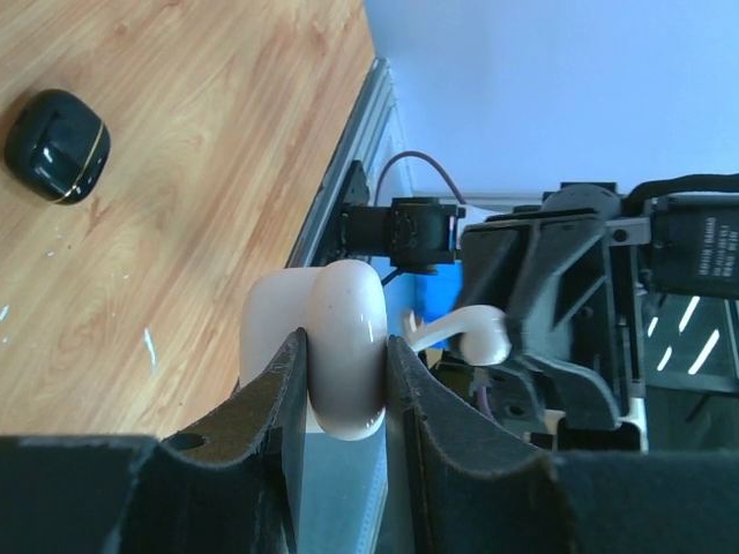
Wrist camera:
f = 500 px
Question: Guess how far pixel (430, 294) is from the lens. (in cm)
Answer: roughly 104.0 centimeters

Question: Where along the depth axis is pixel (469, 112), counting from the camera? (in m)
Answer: roughly 0.812 meters

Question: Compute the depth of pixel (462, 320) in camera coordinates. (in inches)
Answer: roughly 6.0 inches

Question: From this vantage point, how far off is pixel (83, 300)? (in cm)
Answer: roughly 27.9 centimeters

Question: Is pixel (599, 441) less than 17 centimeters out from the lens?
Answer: no

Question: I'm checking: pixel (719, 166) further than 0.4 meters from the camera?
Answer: yes

